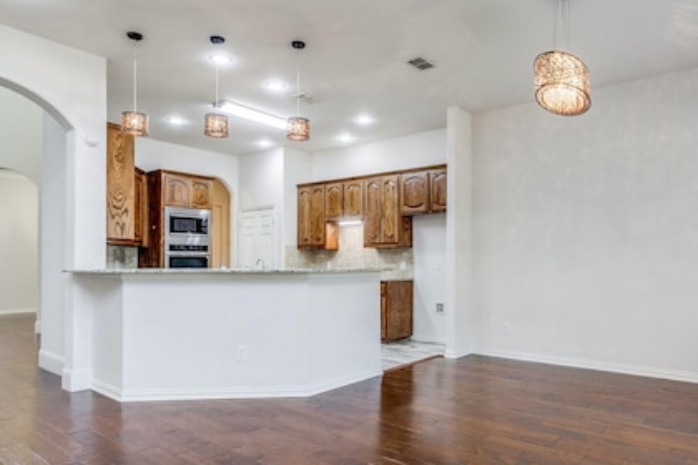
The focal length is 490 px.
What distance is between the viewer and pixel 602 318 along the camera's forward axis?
16.3 feet

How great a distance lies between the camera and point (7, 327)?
857cm

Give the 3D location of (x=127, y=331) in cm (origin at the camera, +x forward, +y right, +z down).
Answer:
(402, -178, 81)

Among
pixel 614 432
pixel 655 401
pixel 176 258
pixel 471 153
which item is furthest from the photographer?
pixel 176 258

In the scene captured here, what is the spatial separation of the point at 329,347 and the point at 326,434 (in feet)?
4.07

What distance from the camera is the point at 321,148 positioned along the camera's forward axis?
26.6 ft

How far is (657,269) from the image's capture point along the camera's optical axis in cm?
463

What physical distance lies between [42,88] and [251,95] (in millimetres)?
1992

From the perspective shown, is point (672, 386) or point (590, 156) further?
point (590, 156)

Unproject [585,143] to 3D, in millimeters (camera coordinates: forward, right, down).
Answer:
(5143, 2569, -952)

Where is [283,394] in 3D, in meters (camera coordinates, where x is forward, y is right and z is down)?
(4.07, -0.54, 1.37)

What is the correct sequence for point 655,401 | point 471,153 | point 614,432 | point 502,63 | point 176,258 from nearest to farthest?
point 614,432
point 655,401
point 502,63
point 471,153
point 176,258

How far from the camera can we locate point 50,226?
5122 millimetres

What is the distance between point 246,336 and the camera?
4096 millimetres

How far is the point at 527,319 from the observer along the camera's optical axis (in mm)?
5517

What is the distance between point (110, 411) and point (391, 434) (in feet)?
7.08

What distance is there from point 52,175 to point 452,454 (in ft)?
15.1

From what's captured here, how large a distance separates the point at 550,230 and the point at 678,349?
173cm

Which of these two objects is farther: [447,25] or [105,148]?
[105,148]

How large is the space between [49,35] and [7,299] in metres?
8.62

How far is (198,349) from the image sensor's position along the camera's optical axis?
13.4ft

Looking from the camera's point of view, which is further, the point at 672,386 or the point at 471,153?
the point at 471,153

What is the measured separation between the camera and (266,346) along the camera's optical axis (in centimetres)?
411
